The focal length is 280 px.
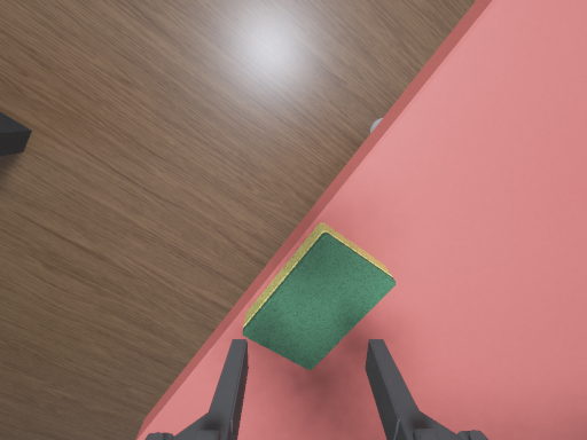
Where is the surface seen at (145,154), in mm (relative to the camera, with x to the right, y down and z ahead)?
(-533, -237, 1018)

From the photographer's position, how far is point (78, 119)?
0.969 m

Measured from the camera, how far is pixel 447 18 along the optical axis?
2.961ft

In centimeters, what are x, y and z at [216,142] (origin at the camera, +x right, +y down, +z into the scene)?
(-27.7, -27.7, 101.3)

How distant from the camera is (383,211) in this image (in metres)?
0.203

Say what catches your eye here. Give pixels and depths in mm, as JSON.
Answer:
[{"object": "sponge", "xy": [317, 298], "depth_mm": 198}]

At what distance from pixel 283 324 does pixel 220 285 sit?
1.088 metres

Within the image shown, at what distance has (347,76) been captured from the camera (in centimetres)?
95.1

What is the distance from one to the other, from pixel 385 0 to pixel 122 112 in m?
0.931

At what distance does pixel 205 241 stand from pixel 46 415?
1350mm

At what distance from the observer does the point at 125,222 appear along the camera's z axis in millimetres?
1108

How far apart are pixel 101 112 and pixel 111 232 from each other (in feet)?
1.462

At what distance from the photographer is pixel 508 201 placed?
0.667 ft

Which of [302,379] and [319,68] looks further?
[319,68]

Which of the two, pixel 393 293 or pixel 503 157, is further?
pixel 393 293

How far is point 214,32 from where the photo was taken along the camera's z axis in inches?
35.15

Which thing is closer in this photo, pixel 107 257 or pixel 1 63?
pixel 1 63

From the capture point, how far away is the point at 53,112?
3.144ft
